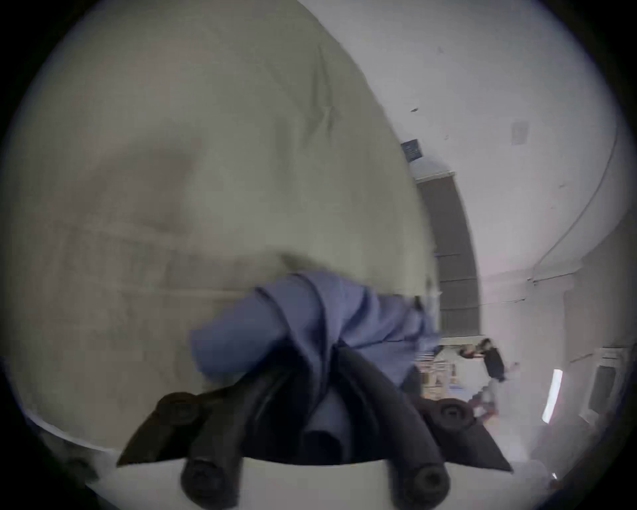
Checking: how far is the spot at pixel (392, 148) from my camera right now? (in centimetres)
60cm.
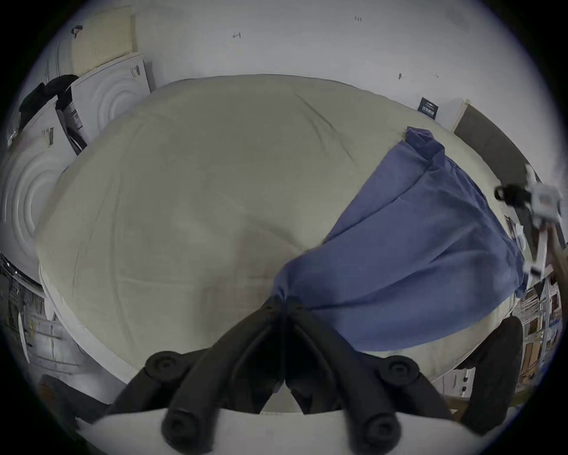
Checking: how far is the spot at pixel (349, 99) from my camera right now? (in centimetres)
44cm.
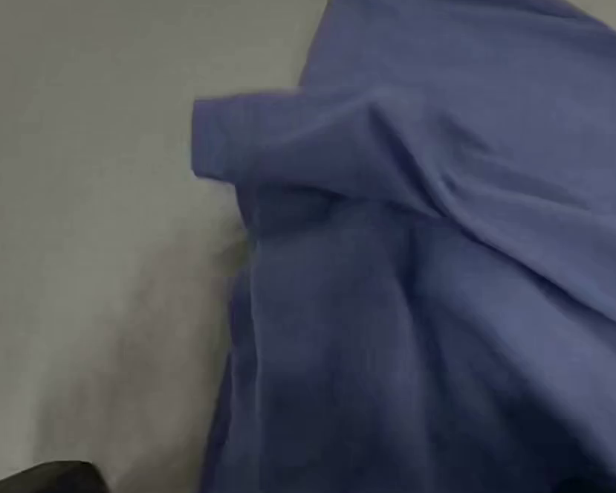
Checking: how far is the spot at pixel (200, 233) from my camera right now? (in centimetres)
14cm.
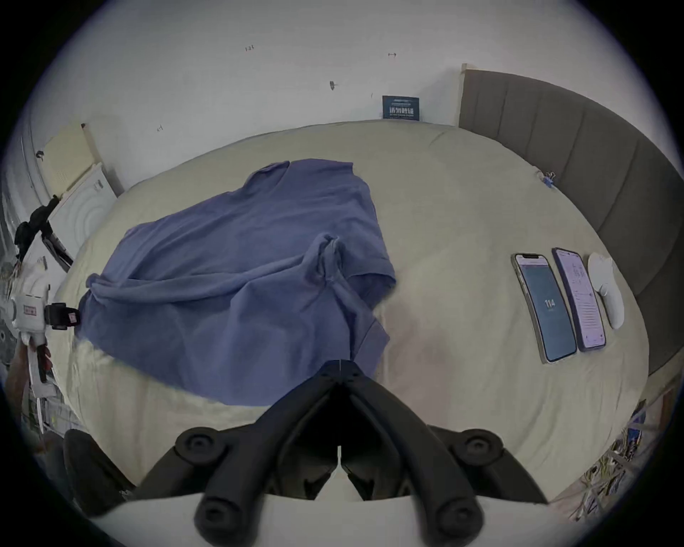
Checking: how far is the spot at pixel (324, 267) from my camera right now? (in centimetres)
18cm.
